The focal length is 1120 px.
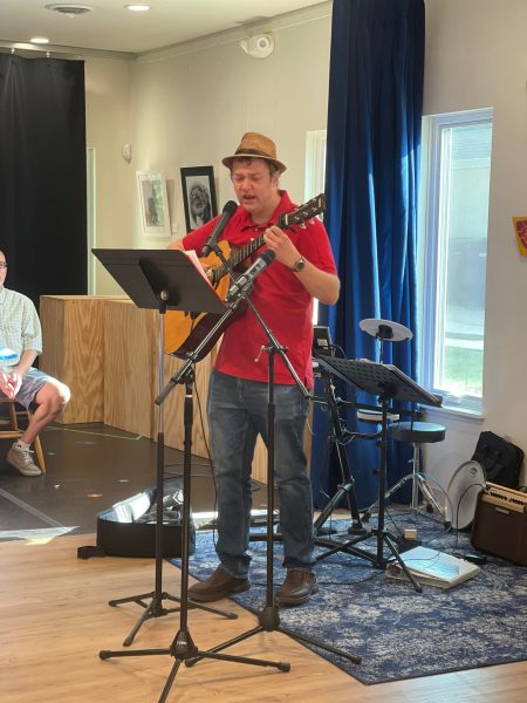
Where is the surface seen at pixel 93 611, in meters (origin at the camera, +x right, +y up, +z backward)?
(-0.61, -0.93, -4.00)

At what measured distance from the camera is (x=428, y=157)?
591 cm

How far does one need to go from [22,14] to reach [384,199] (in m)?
3.34

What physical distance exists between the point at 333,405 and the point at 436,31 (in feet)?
6.81

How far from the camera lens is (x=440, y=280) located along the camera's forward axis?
597 cm

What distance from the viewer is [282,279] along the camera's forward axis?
389cm

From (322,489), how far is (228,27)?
12.5ft

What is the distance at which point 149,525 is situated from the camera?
4.64 meters

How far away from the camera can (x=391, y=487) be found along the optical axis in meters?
5.80

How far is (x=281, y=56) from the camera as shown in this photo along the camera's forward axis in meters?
7.47

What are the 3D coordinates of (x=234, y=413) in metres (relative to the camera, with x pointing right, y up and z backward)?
(-0.10, -0.22, -4.03)

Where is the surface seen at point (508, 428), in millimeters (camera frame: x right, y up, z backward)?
(1173, -367, -5352)

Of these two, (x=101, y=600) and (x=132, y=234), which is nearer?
(x=101, y=600)

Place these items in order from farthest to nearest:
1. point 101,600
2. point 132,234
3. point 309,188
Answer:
1. point 132,234
2. point 309,188
3. point 101,600

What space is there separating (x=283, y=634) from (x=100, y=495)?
2290mm

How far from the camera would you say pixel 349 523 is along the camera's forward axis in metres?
5.45

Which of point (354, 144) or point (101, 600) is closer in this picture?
point (101, 600)

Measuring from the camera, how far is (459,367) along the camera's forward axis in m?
5.86

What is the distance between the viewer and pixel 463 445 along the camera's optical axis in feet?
18.4

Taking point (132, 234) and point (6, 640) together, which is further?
point (132, 234)

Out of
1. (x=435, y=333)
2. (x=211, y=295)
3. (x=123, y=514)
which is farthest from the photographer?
(x=435, y=333)

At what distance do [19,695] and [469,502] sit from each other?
107 inches

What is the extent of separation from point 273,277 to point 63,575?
151 cm
